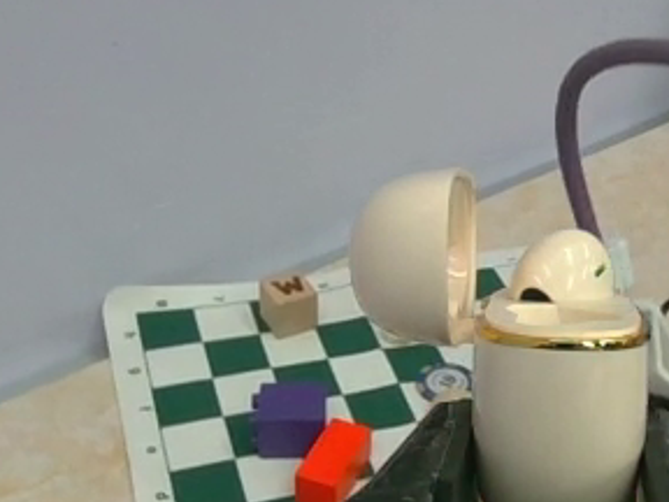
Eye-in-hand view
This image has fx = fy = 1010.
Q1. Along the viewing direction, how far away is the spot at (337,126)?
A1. Around 0.766 meters

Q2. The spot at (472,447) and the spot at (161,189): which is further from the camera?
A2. The spot at (161,189)

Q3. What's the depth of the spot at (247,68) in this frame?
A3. Around 0.693 meters

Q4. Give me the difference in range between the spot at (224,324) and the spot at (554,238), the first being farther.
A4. Around 0.587 meters

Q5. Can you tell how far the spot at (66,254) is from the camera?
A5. Around 0.675 meters

